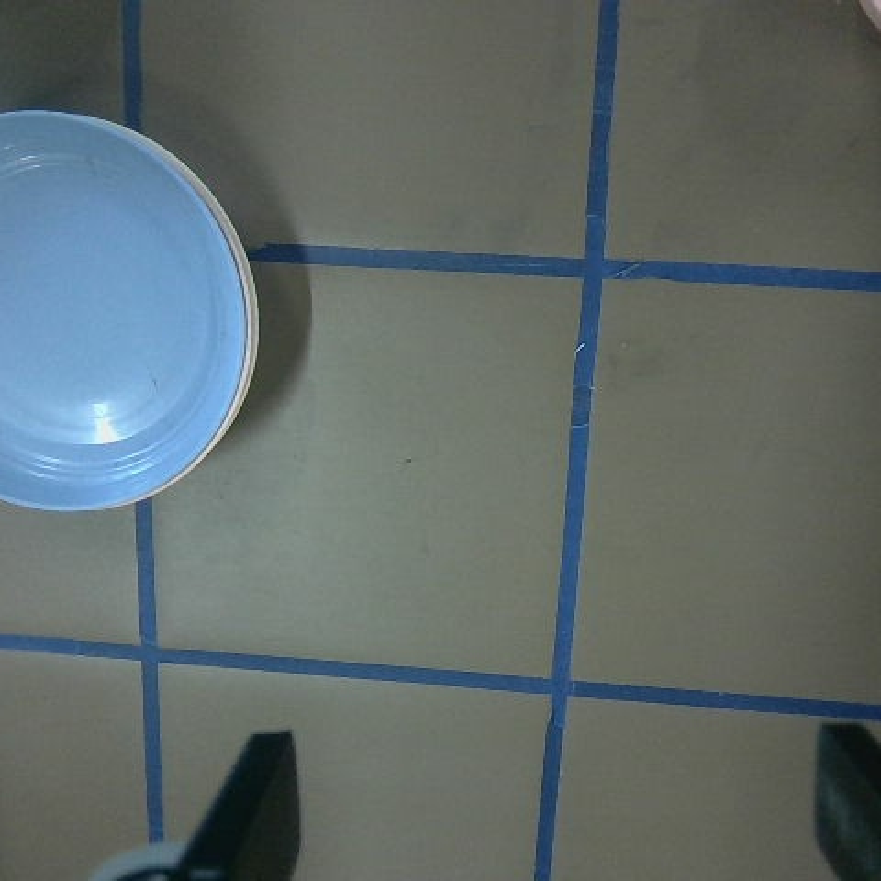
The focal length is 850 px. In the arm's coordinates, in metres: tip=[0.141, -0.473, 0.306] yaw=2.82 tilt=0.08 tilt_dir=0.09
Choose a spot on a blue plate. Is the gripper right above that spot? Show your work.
Blue plate: at (78, 303)
Spot straight below the gripper: (554, 463)
Error right in the image ≈ -0.257 m
Error up in the image ≈ 0.092 m
Image right, in the arm's axes = (cos(yaw), sin(yaw)) = (cos(2.82), sin(2.82)) = (-0.949, 0.316)
Image up, in the arm's axes = (-sin(yaw), cos(yaw)) = (-0.316, -0.949)
Move = error right × image right + error up × image up = -0.257 × (-0.949, 0.316) + 0.092 × (-0.316, -0.949) = (0.215, -0.169) m
Goal = tip + move = (0.141, -0.473) + (0.215, -0.169) = (0.356, -0.642) m
Distance to move = √(0.215² + (-0.169)²) = 0.273 m
Lined up (within 0.02 m)? 0.273 ≥ 0.02, so no
